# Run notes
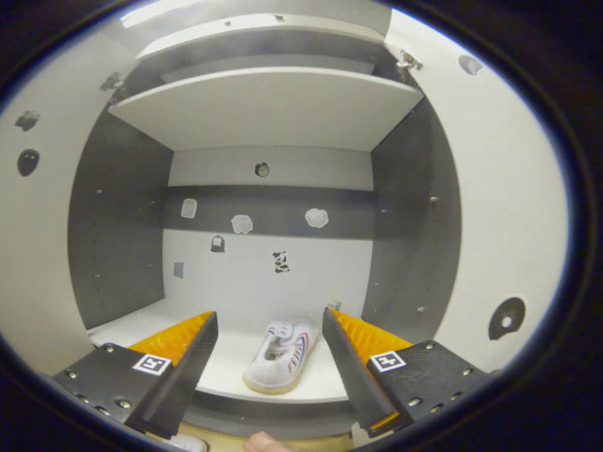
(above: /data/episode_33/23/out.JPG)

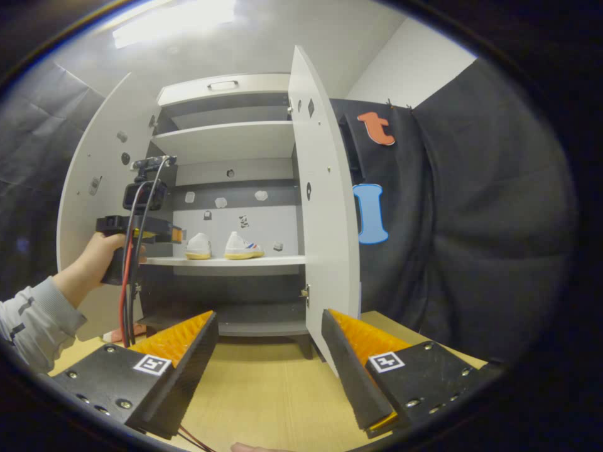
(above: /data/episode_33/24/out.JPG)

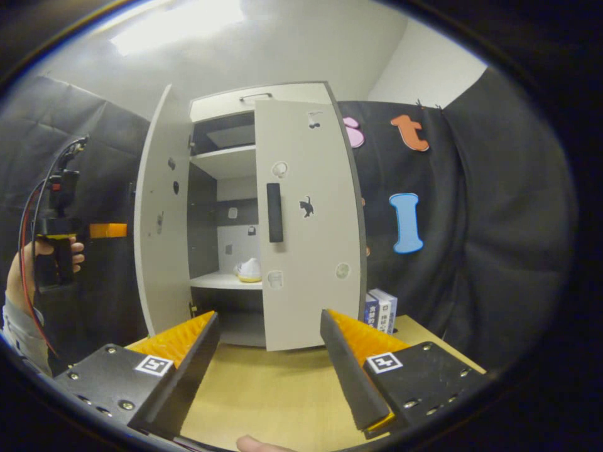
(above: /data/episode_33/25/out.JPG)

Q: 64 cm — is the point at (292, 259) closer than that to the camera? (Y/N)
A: Y
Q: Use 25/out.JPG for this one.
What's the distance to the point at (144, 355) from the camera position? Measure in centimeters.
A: Roughly 5.1 cm
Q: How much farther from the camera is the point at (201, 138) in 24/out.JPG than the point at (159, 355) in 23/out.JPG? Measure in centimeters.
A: 50.0 cm
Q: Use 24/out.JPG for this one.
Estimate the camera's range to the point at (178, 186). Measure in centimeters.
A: Roughly 71.5 cm
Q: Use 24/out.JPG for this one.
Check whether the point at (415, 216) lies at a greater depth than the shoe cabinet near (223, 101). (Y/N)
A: Y
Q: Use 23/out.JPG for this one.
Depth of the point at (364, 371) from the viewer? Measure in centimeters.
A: Roughly 6.5 cm
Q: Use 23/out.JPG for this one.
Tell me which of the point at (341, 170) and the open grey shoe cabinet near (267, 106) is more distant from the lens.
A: The point at (341, 170)
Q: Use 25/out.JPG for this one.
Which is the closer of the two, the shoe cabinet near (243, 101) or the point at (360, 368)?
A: The point at (360, 368)
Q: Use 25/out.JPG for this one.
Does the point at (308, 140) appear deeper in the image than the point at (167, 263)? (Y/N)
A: Y
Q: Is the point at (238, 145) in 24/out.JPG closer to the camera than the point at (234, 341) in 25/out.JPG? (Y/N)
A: N
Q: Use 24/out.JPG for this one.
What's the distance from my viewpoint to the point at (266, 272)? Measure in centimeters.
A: Roughly 71.9 cm
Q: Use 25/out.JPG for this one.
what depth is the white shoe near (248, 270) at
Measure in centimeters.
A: Roughly 53.3 cm
